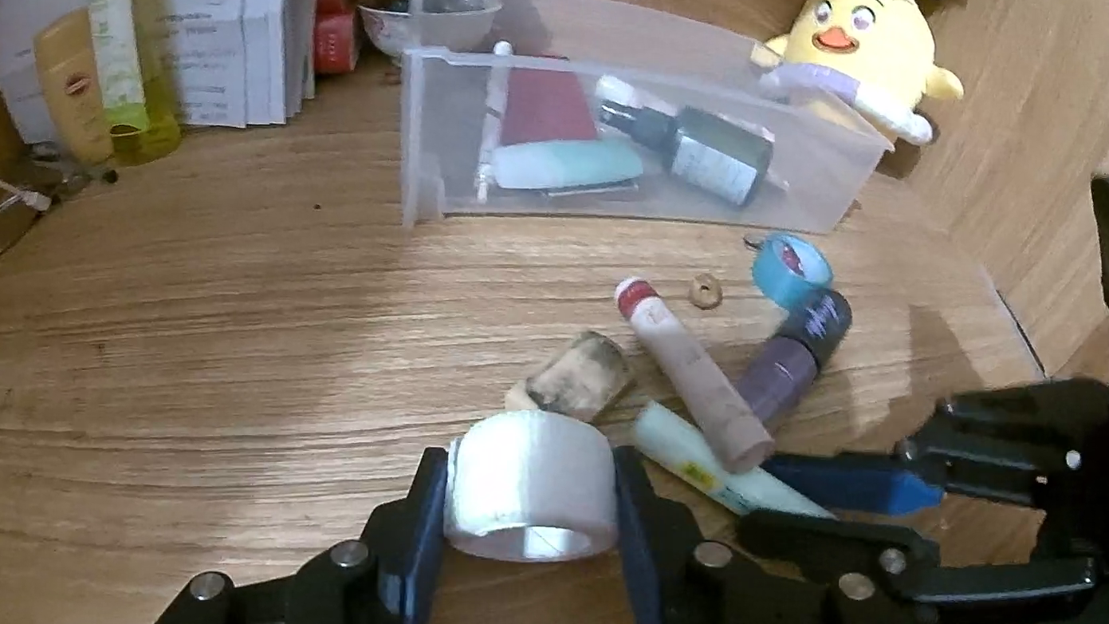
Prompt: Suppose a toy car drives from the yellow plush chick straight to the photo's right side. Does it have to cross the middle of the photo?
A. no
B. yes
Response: A.

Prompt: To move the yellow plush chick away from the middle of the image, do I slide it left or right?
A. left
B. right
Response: B.

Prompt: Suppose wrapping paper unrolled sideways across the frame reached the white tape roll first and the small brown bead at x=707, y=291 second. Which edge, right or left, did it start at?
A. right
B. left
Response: B.

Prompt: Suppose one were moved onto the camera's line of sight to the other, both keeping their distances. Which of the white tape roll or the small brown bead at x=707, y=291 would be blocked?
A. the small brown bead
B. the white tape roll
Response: A.

